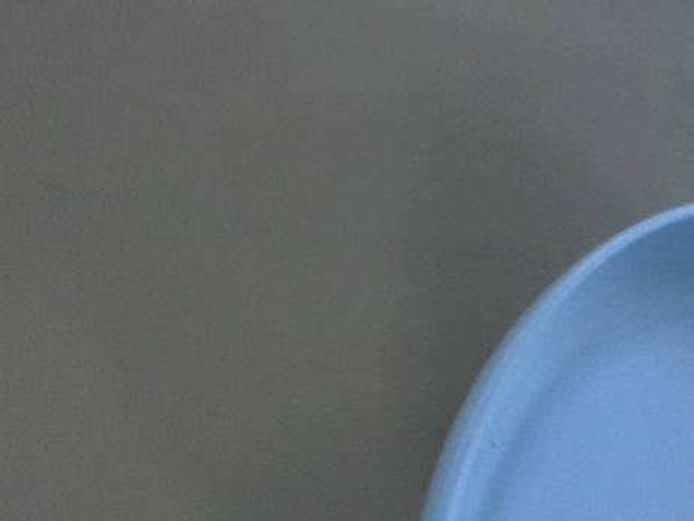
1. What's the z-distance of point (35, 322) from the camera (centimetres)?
about 19.3 centimetres
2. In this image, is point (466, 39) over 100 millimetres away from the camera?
yep
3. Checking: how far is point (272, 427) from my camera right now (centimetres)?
about 20.7 centimetres
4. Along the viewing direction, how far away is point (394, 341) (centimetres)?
about 21.7 centimetres
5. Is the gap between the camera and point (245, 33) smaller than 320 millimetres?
yep
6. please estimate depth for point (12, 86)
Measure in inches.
about 7.6 inches
